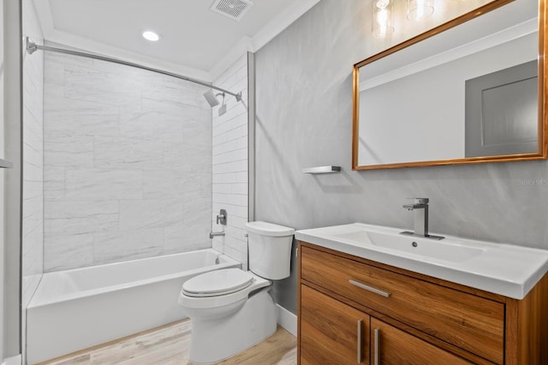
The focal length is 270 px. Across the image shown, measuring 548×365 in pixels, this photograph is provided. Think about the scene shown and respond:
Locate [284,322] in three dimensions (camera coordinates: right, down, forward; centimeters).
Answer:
(9, 113, 215)

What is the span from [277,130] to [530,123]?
5.23 ft

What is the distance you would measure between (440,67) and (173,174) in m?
2.64

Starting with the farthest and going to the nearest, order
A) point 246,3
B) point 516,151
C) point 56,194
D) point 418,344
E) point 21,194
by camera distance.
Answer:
point 56,194 > point 246,3 > point 21,194 > point 516,151 > point 418,344

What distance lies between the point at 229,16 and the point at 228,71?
0.77 m

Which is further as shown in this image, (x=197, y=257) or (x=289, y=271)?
(x=197, y=257)

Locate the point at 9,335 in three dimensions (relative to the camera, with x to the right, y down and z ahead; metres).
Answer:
(-1.48, 0.86, 1.48)

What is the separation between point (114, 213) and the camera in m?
2.66

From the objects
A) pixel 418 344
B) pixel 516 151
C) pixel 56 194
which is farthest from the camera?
pixel 56 194

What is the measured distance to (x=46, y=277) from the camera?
225 cm

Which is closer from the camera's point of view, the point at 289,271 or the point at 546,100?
the point at 546,100

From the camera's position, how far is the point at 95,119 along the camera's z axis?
2.57m

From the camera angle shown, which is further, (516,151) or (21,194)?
(21,194)

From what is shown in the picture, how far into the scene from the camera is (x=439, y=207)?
1.24 m

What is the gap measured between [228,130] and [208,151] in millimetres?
497

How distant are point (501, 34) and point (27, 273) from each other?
113 inches

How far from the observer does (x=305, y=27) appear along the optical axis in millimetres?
1983

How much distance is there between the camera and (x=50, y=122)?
2358 millimetres

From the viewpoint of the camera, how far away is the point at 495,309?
0.69 metres

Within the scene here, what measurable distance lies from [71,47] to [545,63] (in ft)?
11.0

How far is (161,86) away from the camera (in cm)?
294

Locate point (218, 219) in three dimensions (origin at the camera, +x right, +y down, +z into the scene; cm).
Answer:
(-64, 43, 303)

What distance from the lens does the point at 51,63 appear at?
93.8 inches
